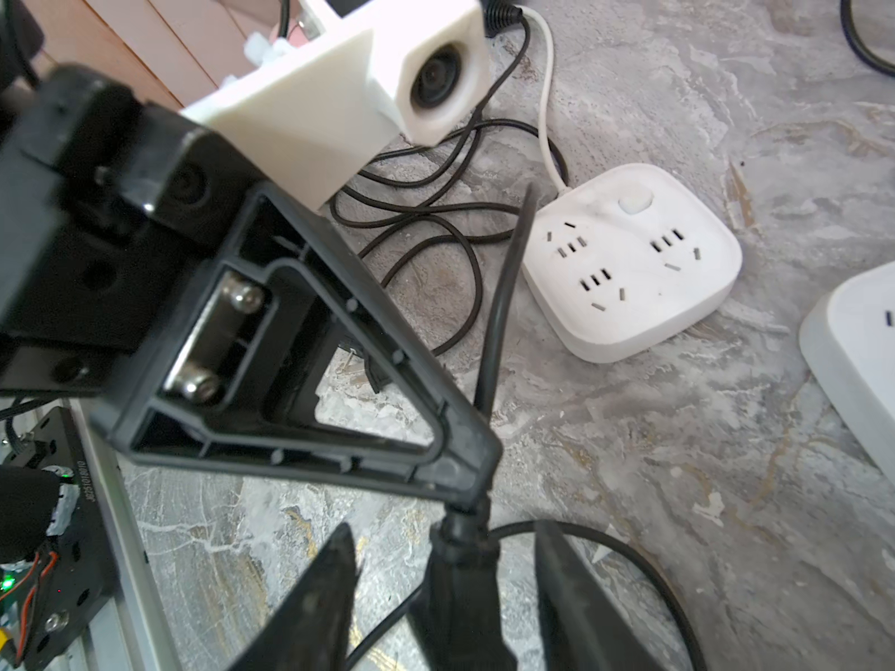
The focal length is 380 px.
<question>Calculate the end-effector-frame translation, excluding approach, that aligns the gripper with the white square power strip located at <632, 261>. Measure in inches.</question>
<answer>right by 3.9 / up by 1.1</answer>
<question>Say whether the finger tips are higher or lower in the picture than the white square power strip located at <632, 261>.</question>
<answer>lower</answer>
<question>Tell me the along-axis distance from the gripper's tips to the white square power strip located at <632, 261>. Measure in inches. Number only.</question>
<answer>5.4</answer>
